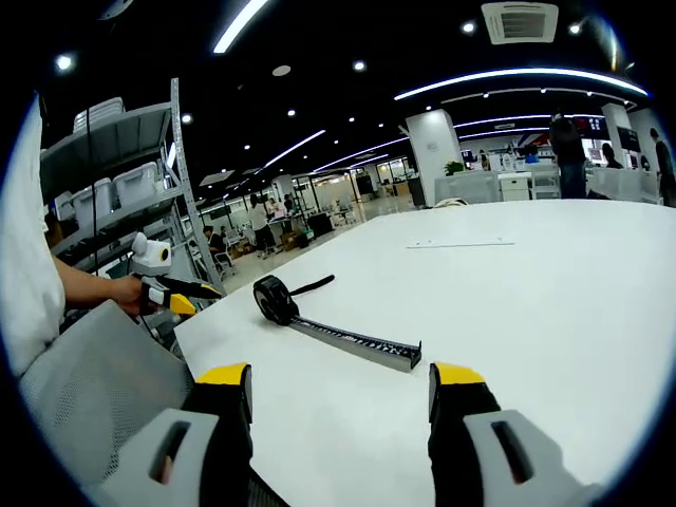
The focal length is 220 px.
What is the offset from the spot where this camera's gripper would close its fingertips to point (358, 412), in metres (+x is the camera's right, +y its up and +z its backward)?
(0.013, -0.083, -0.054)

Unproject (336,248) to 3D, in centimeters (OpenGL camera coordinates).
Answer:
(-1.8, 4.7, -83.0)

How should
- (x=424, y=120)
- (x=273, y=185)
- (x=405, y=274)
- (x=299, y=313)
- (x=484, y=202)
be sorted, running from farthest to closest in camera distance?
(x=273, y=185) > (x=424, y=120) > (x=484, y=202) > (x=405, y=274) > (x=299, y=313)

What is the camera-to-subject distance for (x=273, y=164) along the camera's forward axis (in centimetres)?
544.5

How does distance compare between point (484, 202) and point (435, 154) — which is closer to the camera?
point (484, 202)

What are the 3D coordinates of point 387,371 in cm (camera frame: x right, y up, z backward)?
(5.1, -12.1, -22.3)

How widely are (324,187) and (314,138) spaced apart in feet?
4.301

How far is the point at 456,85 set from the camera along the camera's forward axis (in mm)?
3139

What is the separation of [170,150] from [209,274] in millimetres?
2953

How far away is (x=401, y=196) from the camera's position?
5497mm

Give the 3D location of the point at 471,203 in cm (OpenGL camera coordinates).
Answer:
(73.6, 32.9, -108.0)

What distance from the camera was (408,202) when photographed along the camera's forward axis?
210.04 inches

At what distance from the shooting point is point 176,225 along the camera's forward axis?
1.307 m

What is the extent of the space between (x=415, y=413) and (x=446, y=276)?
11.16 inches

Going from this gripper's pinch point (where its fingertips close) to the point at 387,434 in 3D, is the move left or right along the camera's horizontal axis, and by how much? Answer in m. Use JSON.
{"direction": "right", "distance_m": 0.035}

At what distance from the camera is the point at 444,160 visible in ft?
14.902

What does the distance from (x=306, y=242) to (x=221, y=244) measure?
6.127 feet

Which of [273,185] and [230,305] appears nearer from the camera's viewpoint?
[230,305]

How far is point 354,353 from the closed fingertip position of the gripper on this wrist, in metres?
0.154

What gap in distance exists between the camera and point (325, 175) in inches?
217.83

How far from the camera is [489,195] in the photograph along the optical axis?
0.990 metres

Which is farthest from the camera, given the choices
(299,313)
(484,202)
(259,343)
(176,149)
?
(484,202)

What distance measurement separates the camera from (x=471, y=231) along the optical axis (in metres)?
0.570

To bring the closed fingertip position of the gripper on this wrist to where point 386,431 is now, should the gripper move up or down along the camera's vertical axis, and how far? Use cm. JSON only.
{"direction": "down", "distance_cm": 8.6}

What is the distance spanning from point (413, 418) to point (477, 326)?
0.478 ft

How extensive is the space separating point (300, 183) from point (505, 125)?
633.3 centimetres
